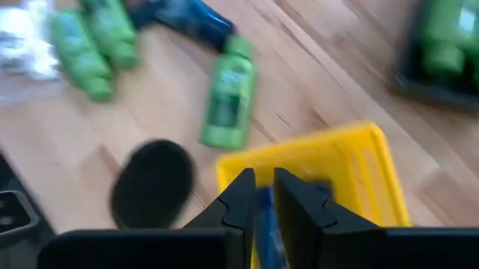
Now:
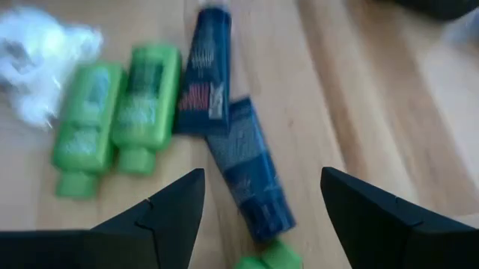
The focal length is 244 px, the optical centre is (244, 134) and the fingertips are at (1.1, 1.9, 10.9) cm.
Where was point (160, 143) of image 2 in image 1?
[130, 35]
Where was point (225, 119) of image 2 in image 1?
out of view
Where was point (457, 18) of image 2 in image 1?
out of view
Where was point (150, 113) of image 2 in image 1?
[111, 19]
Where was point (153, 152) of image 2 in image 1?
[130, 43]
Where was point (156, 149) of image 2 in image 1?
[131, 41]
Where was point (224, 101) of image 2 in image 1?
out of view
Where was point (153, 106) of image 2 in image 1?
[110, 14]
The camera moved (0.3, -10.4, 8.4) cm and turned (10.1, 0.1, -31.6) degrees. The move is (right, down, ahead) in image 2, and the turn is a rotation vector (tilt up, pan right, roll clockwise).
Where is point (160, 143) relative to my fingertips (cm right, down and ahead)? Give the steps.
Match in image 1: (130, 35)
Lens distortion: small
Without the rotation = (130, 35) rotated by (-10.1, -0.1, 31.6) degrees = (190, 39)
Parallax in y = 39 − 143 = -104 px
Pixels from centre = 39 − 134 = -95 px
Depth = (focal length × move down − pixels from centre × move ahead) ÷ parallax = (244 × (-10.4) − (-95) × 8.4) ÷ (-104) = (-2537.6 − (-798)) ÷ (-104) = -1739.6 ÷ (-104) = 16.7 cm
Right of the camera = (x − centre x) × depth ÷ focal length = (160 − 244) × 16.7 ÷ 244 = -5.7 cm
Down from the camera = (y − centre y) × depth ÷ focal length = (143 − 134) × 16.7 ÷ 244 = 0.6 cm
From the fingertips = (right, down, depth) − fingertips = (-5.7, 0.6, 16.7) − (1.1, 1.9, 10.9) = (-6.8, -1.3, 5.8) cm
Would closing now pinch that exact spot? no
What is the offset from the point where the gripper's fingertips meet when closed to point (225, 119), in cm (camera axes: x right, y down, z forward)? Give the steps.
Match in image 1: out of view, so can't triangulate
Depth ≈ 16.9 cm
Right of the camera = (x − centre x) × depth ÷ focal length = (225 − 244) × 16.9 ÷ 244 = -1.3 cm
Down from the camera = (y − centre y) × depth ÷ focal length = (119 − 134) × 16.9 ÷ 244 = -1.0 cm
From the fingertips = (right, down, depth) − fingertips = (-1.3, -1.0, 16.9) − (1.1, 1.9, 10.9) = (-2.4, -2.9, 6.0) cm
Would closing now pinch that exact spot? no
